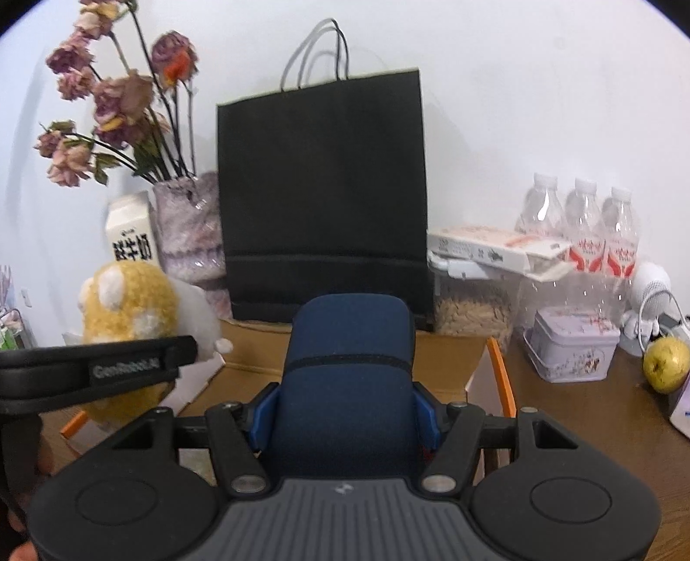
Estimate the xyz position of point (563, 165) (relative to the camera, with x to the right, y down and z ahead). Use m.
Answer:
(0.297, -0.166, 0.352)

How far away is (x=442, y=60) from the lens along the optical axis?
351 millimetres

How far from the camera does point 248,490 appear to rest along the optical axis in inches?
2.00

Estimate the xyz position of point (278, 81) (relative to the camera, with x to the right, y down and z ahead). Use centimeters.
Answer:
(-9.9, -30.5, 41.7)

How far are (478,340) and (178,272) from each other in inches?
15.43

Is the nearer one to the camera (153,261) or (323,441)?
(323,441)

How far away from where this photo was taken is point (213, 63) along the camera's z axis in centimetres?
42.6

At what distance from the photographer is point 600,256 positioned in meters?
0.33

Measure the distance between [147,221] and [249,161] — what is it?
0.18m

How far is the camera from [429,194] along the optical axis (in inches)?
16.73

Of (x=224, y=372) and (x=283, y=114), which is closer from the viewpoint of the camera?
(x=283, y=114)

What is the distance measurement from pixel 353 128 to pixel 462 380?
282 millimetres

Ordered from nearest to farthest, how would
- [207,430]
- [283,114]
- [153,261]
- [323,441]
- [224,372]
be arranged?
[207,430] < [323,441] < [283,114] < [224,372] < [153,261]

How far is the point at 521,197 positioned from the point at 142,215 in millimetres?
532

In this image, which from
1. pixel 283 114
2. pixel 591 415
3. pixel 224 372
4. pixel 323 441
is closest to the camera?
pixel 323 441

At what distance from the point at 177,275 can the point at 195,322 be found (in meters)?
0.27

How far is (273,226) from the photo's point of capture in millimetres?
377

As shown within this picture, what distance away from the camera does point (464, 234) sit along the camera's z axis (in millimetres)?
351

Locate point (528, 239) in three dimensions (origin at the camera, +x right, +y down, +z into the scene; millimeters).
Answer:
(199, -49, 311)

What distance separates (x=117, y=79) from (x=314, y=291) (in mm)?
369

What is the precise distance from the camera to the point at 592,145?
12.80 inches

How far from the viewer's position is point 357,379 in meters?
0.12

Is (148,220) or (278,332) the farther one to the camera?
(148,220)
